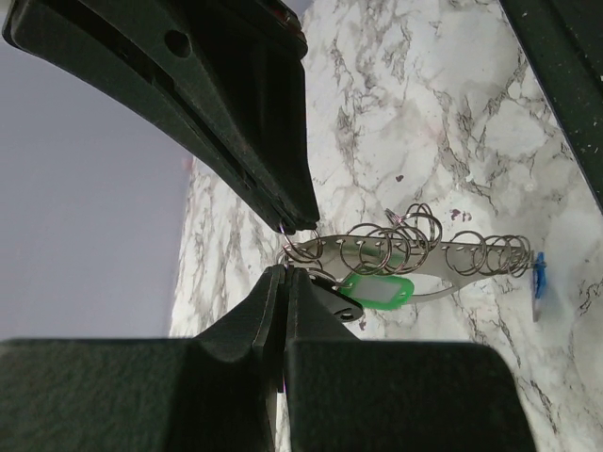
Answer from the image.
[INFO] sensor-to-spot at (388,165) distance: 394 mm.
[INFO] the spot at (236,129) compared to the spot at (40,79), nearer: The spot at (236,129).
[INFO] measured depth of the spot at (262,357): 70 mm.
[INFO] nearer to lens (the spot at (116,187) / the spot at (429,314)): The spot at (429,314).
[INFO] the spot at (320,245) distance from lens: 155 mm.
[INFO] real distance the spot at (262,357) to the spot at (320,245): 88 mm.
